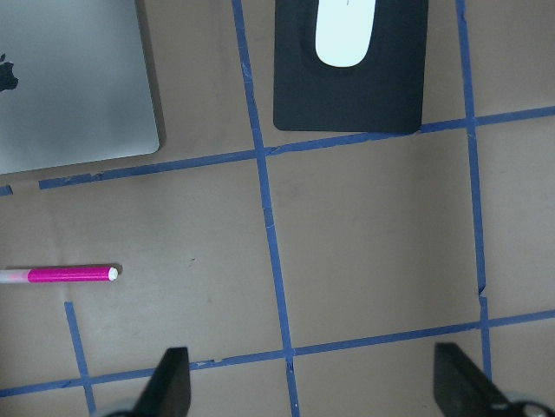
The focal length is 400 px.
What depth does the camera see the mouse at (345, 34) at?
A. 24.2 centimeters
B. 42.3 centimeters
B.
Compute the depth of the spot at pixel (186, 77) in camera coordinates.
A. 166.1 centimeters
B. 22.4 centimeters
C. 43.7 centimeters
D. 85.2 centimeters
C.
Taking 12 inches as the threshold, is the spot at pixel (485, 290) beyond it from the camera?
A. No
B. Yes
B.
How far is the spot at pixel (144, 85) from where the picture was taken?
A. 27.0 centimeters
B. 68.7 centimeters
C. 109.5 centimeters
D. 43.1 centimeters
D.
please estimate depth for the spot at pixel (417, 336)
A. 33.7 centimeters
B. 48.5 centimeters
B.
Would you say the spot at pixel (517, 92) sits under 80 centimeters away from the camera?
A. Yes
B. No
A.
